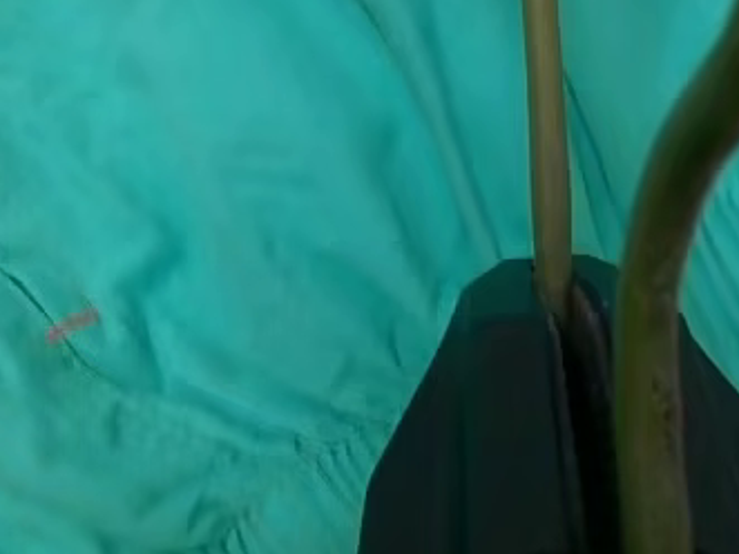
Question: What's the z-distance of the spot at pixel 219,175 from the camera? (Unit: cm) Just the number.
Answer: 13.2

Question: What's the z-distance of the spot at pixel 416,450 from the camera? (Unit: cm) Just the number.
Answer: 6.8

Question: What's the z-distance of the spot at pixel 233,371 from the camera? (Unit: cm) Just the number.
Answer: 12.8

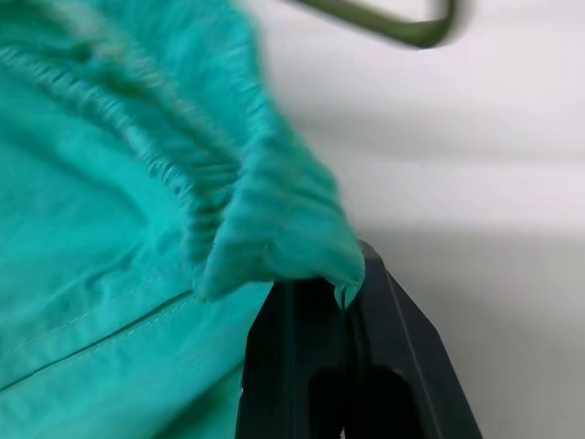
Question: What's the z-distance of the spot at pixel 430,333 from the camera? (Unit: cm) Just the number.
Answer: 6.6

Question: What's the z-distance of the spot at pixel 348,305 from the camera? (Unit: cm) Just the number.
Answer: 6.8

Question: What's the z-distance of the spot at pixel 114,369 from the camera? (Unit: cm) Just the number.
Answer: 9.6

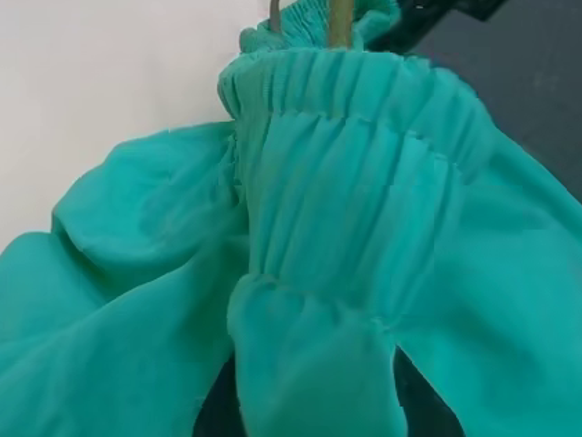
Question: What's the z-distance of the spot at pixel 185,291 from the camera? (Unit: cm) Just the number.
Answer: 10.2

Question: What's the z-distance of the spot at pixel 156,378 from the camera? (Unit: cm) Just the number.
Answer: 9.3

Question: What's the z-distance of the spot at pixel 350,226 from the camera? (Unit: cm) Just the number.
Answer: 6.6

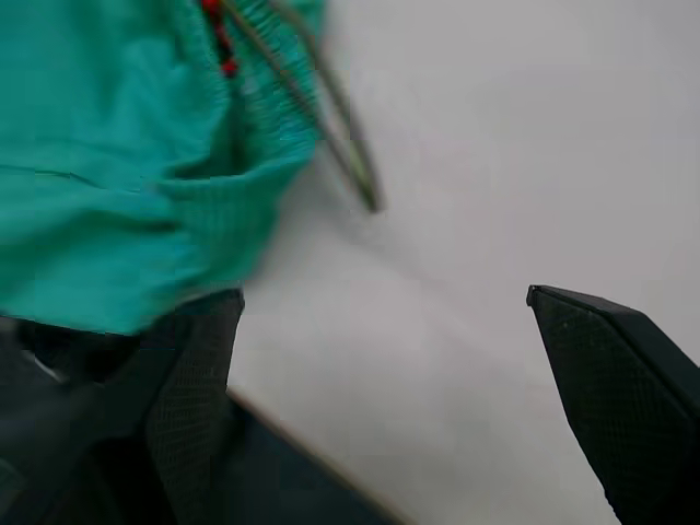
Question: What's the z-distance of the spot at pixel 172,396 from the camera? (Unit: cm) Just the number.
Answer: 6.3

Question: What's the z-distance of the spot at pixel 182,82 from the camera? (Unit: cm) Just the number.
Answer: 18.1

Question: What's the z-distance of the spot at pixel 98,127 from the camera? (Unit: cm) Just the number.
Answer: 18.4

